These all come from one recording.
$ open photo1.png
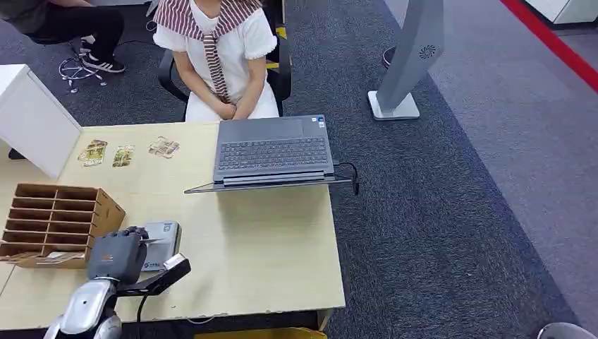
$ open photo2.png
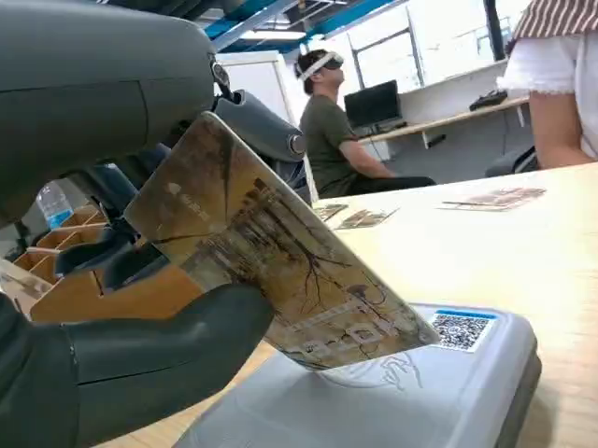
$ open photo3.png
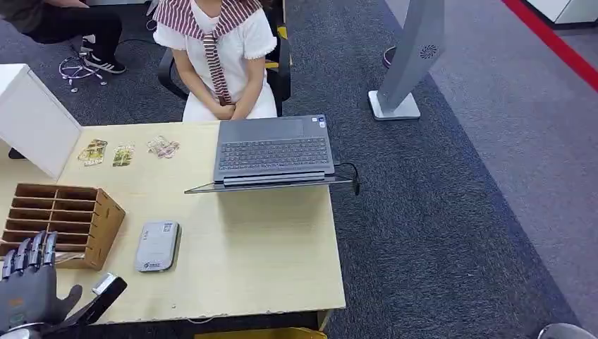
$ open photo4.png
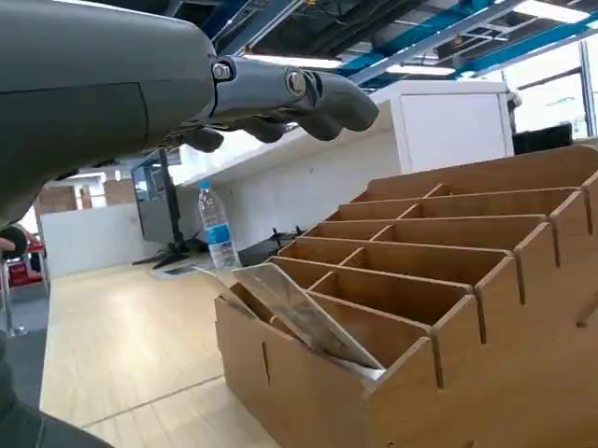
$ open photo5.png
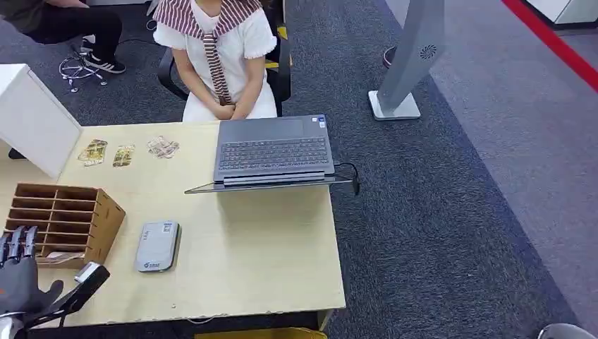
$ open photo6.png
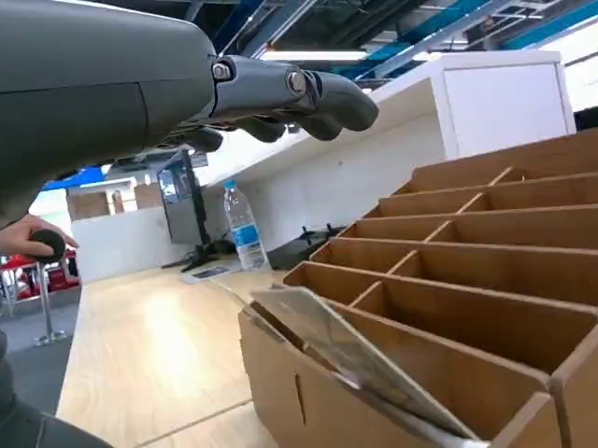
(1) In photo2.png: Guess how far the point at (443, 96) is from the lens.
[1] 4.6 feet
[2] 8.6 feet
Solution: 2
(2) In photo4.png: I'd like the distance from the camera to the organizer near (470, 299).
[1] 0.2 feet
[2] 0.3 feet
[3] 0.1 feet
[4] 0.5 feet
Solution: 4
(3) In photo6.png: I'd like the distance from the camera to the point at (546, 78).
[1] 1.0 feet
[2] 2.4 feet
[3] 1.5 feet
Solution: 3
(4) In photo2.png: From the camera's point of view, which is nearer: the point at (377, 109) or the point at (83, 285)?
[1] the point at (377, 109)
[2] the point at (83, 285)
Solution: 2
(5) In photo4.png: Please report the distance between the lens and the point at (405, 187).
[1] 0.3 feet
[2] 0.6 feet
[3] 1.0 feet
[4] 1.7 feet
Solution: 3
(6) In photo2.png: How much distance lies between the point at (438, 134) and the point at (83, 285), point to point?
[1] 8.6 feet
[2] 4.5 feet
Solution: 1
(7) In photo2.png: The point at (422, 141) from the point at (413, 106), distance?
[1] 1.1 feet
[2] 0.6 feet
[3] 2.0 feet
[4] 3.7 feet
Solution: 1
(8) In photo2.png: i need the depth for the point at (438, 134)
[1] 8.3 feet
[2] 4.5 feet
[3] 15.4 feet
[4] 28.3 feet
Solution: 1
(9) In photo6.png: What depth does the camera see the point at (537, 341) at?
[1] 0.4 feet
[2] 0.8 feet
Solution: 1
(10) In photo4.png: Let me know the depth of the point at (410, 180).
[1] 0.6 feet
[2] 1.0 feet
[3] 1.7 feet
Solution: 2
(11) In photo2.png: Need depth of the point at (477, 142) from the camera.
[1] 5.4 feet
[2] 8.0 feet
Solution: 2
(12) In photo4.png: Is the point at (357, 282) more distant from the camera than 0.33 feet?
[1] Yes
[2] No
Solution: 1
